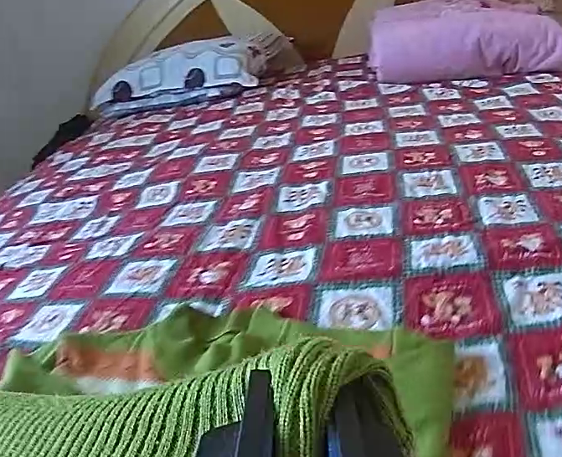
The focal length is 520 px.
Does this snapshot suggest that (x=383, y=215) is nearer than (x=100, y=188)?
Yes

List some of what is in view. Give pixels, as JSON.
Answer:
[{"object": "sweater", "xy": [36, 438]}]

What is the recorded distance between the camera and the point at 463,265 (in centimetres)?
52.4

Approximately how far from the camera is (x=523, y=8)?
139.6cm

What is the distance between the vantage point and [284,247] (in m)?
0.653

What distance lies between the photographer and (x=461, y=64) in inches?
46.86

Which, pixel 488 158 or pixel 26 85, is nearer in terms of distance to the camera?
pixel 488 158

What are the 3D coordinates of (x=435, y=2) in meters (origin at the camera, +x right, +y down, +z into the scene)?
(0.489, -0.732, 1.495)

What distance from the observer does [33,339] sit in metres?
0.567

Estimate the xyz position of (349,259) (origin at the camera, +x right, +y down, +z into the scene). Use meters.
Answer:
(0.079, 0.035, 0.593)

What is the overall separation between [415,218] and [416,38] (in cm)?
76.7

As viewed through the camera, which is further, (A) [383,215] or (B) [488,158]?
(B) [488,158]

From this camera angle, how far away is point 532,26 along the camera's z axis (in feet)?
3.797

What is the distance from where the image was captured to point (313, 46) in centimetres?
173.2

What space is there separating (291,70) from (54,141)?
39.23 inches

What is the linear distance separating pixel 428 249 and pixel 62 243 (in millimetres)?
596

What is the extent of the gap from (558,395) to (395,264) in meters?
0.243

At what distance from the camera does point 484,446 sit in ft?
1.066
